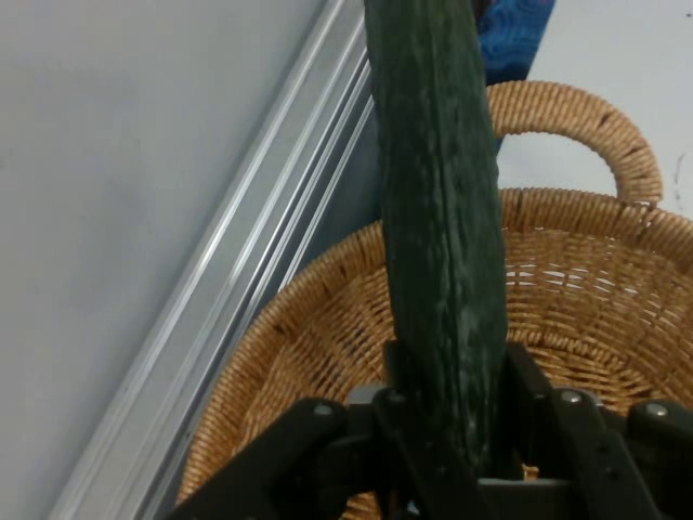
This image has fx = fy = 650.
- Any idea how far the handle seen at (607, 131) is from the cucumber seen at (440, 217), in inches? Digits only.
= 5.9
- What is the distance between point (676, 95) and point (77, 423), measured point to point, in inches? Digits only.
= 15.8
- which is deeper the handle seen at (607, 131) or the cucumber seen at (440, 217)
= handle
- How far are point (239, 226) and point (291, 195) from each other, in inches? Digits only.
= 1.6
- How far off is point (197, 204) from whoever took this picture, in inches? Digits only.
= 17.3
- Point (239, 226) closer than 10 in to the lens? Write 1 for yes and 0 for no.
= 0
